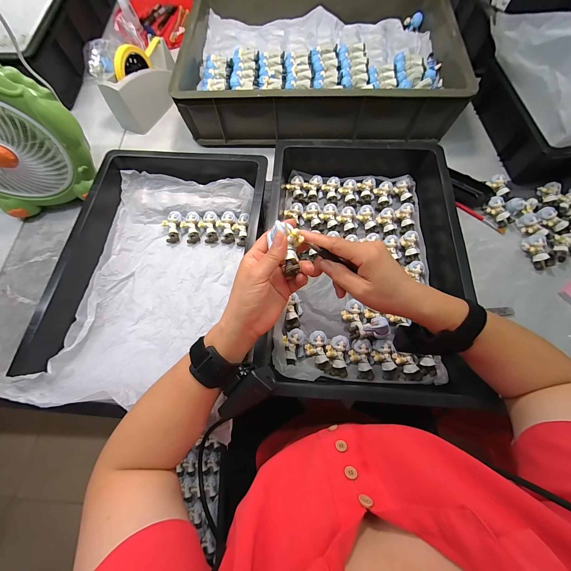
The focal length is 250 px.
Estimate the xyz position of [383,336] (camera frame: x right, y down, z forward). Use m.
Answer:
(0.151, 0.078, 0.379)

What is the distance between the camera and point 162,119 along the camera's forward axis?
586 millimetres

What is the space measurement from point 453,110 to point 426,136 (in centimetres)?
6.2

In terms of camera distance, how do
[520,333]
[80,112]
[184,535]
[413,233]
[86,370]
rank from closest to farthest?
1. [184,535]
2. [520,333]
3. [86,370]
4. [413,233]
5. [80,112]

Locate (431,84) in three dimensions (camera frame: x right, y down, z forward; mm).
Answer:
(292, -403, 494)

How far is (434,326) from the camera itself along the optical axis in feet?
0.861

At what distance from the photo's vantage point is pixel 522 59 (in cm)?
41.2

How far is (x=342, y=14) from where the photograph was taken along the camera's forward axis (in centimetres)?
59.8

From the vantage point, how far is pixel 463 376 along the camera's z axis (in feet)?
1.157

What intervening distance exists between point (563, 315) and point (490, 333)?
0.828 ft

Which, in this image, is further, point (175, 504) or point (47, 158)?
point (47, 158)

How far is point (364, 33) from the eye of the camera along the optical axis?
58.3 centimetres

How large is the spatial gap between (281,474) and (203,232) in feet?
1.315

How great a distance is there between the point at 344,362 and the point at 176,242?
37.0 centimetres

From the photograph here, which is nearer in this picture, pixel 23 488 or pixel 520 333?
pixel 520 333

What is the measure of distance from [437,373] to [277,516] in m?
0.294

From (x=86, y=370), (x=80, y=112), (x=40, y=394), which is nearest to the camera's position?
(x=40, y=394)

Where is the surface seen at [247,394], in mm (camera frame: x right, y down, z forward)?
(-43, 122, 279)

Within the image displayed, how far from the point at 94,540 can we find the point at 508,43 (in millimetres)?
853

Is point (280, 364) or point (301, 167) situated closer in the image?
point (280, 364)

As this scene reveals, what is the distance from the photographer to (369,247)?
0.820 feet

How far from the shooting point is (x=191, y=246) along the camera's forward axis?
465mm

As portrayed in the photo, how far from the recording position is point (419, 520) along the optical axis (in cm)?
18.4
